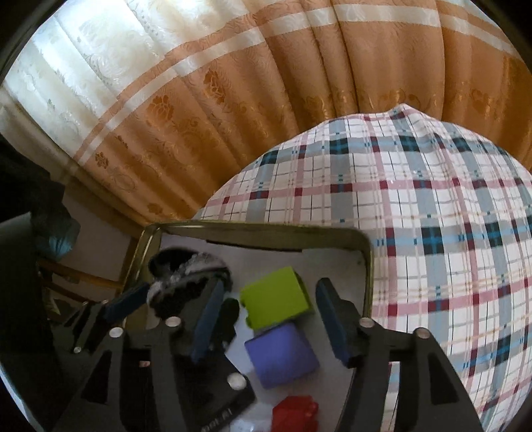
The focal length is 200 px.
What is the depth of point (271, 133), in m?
0.479
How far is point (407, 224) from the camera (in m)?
0.141
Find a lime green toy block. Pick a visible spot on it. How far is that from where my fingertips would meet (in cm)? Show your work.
Where the fingertips would meet: at (270, 285), depth ≈ 12.9 cm
Lime green toy block: at (276, 299), depth ≈ 12.1 cm
Forward = object depth - fingertip depth = 12.1 - 12.9 = -0.8 cm
Right of the fingertips ≈ 0.4 cm
Down from the fingertips ≈ 0.7 cm
Total distance = sqrt(forward^2 + right^2 + down^2) = sqrt((-0.8)^2 + 0.4^2 + 0.7^2) = 1.1 cm
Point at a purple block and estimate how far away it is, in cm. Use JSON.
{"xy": [281, 354], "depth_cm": 11.2}
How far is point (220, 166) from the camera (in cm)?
63.2
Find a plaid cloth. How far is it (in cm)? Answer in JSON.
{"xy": [442, 201], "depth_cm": 13.3}
